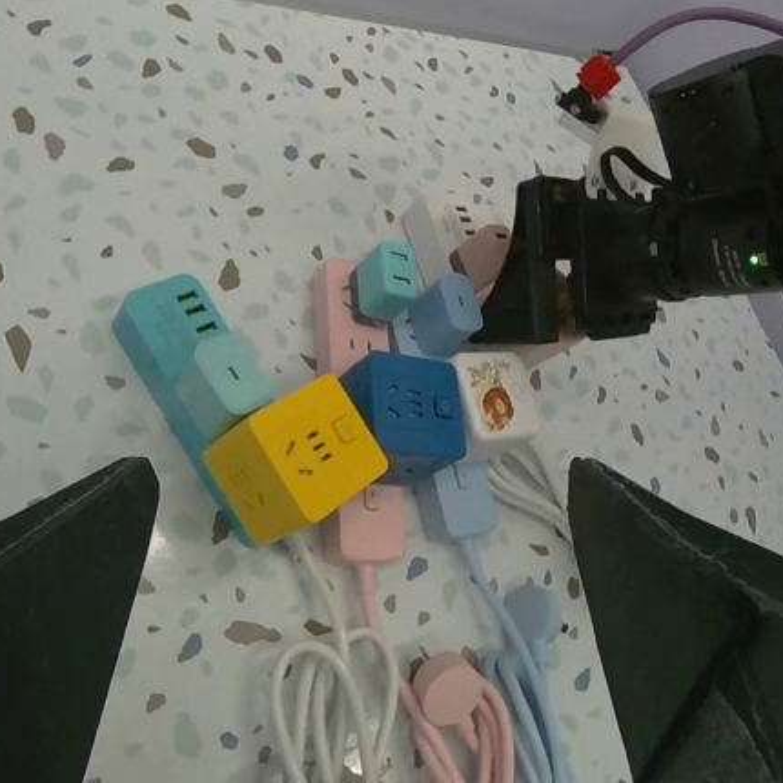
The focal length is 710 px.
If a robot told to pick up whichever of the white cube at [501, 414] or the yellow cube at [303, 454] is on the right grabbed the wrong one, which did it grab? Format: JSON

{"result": "the yellow cube"}

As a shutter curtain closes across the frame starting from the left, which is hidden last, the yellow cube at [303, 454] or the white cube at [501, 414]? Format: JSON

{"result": "the white cube"}

